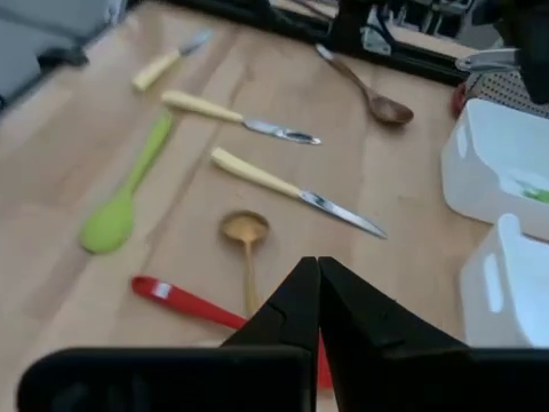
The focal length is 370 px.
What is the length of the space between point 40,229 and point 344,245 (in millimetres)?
296

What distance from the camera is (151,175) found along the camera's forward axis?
409 mm

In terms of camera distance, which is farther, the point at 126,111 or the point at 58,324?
the point at 126,111

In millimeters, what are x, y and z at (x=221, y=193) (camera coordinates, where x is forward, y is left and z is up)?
(410, 58, 13)

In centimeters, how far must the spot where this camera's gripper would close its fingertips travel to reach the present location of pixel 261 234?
26.8

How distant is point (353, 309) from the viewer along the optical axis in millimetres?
71

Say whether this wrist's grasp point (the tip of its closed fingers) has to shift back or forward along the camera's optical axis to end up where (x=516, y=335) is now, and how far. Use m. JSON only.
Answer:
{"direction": "forward", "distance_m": 0.167}

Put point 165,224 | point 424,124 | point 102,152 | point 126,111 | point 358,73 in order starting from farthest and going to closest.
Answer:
point 358,73
point 424,124
point 126,111
point 102,152
point 165,224

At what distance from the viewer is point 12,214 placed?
1.149 feet

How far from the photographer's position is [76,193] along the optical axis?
0.377m

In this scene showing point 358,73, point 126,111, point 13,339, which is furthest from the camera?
point 358,73

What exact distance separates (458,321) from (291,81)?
1.331 feet

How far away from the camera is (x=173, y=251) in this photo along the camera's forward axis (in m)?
0.355

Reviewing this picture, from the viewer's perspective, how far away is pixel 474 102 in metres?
0.466

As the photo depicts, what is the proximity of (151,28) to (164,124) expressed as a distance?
25.5 cm

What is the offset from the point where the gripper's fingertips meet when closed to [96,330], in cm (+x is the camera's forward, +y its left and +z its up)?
(18.9, 15.4, -8.0)

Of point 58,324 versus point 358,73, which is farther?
point 358,73

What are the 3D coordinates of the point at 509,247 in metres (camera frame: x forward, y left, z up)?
(0.320, -0.206, -0.037)

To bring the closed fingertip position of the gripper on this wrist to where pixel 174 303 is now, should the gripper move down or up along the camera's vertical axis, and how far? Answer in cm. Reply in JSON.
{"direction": "down", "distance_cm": 6.3}

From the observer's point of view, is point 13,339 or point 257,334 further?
point 13,339

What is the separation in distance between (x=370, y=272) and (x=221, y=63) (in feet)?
1.293

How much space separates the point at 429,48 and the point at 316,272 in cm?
75.1

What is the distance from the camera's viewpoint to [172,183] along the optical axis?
1.337 feet

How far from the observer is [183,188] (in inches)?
15.97

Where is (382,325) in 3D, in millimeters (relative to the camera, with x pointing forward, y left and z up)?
(65, -19, -21)

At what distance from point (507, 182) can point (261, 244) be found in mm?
363

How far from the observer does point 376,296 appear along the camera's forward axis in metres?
0.077
